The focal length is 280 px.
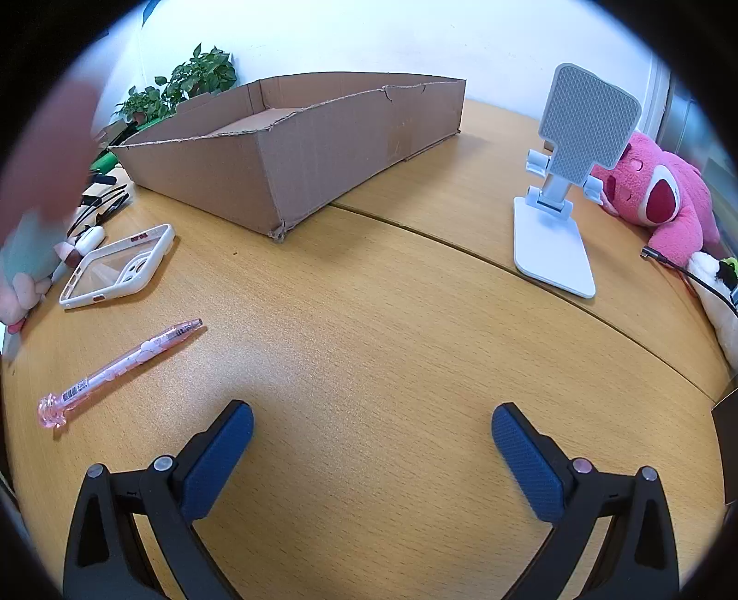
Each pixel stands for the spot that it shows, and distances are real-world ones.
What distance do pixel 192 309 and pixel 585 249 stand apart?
12.98 inches

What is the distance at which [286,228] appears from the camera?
19.7cm

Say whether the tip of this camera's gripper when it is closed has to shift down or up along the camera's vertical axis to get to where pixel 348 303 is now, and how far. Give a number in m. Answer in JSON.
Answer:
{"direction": "up", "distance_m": 0.046}

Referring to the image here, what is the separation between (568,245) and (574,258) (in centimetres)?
1.6

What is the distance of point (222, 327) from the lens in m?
0.158

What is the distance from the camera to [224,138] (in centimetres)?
14.3

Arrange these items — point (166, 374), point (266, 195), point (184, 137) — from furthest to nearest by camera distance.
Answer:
point (184, 137) → point (266, 195) → point (166, 374)

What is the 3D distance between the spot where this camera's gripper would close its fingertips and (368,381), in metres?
0.011

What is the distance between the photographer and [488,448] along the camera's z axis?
0.384 feet

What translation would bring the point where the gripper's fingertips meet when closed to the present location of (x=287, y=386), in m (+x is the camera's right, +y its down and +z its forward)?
(-0.044, -0.003, 0.008)

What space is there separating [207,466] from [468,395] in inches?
4.68

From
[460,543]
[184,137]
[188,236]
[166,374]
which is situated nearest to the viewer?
[460,543]

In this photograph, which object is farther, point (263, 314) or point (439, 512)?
point (263, 314)

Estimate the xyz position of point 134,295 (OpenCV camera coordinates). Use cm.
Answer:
(-20.2, -2.1, 17.8)

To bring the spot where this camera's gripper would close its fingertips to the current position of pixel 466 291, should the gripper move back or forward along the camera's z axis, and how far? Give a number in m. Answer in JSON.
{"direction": "forward", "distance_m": 0.044}

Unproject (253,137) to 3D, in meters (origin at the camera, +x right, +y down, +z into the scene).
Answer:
(-0.070, -0.108, 0.132)

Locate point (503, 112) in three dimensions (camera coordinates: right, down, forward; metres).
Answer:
(0.340, -0.532, 0.526)

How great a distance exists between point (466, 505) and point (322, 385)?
91 mm

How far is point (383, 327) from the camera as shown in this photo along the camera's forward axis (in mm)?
157

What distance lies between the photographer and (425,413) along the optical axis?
0.128 metres

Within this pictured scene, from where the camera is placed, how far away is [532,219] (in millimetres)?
212

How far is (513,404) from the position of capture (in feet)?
0.340

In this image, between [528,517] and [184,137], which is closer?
[528,517]

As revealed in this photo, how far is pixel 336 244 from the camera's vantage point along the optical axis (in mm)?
202

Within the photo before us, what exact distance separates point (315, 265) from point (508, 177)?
25.2 cm

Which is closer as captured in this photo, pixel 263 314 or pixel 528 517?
pixel 528 517
